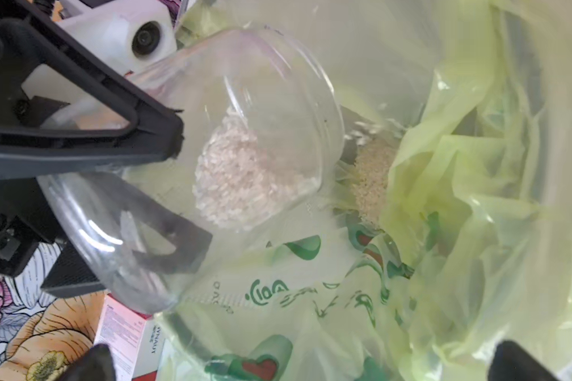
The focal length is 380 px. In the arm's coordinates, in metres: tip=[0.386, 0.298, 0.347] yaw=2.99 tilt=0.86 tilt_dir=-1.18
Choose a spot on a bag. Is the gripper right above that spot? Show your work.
Bag: at (344, 329)
Where the gripper would land: (481, 274)
Offset right in the image ≈ -0.024 m
Offset up in the image ≈ -0.008 m
Image right, in the arm's axes = (cos(yaw), sin(yaw)) = (cos(2.99), sin(2.99)) = (-0.989, 0.151)
Image up, in the arm's axes = (-sin(yaw), cos(yaw)) = (-0.151, -0.989)
Move = offset right · image right + offset up · image up = -0.024 · (-0.989, 0.151) + (-0.008) · (-0.151, -0.989) = (0.025, 0.004) m
New position = tip + move = (0.386, 0.298) + (0.025, 0.004) = (0.411, 0.302) m
Distance to move = √(0.025² + 0.004²) = 0.025 m
Lined up (within 0.02 m)? 0.025 ≥ 0.02, so no
